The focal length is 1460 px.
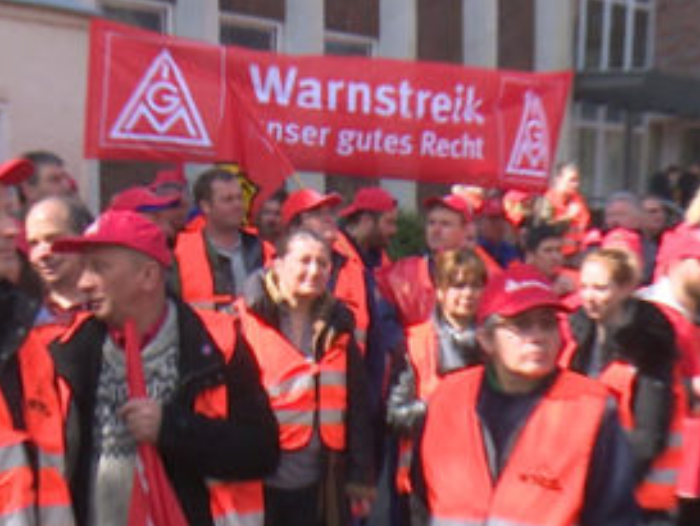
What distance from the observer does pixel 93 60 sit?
7.39 meters

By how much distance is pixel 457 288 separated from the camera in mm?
5587

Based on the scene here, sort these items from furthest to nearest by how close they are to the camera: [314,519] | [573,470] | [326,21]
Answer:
[326,21], [314,519], [573,470]

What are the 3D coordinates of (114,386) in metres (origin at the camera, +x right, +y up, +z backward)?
(-0.59, -0.31, -3.65)

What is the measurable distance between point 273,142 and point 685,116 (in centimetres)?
2041

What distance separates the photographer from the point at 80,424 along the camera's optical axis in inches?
141

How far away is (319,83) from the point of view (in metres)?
8.09

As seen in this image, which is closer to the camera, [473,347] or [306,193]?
[473,347]

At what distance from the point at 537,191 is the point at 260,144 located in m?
2.08

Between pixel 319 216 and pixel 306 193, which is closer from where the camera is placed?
pixel 319 216

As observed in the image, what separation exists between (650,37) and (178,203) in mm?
21998

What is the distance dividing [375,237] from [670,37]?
69.1 ft

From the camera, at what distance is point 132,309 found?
3.64 m

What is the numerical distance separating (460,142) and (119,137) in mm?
2174

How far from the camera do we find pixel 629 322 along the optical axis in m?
5.52

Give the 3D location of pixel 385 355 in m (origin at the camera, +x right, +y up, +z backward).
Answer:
(0.17, -0.44, -6.90)

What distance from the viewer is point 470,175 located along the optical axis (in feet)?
28.3

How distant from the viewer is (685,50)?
2858cm

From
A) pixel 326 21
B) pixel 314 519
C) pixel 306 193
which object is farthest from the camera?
pixel 326 21

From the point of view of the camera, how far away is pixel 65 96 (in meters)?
12.6

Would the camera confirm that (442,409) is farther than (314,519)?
No

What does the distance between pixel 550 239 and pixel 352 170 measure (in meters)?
1.42

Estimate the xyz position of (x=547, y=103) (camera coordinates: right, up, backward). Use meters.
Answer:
(1.21, 0.97, -9.04)
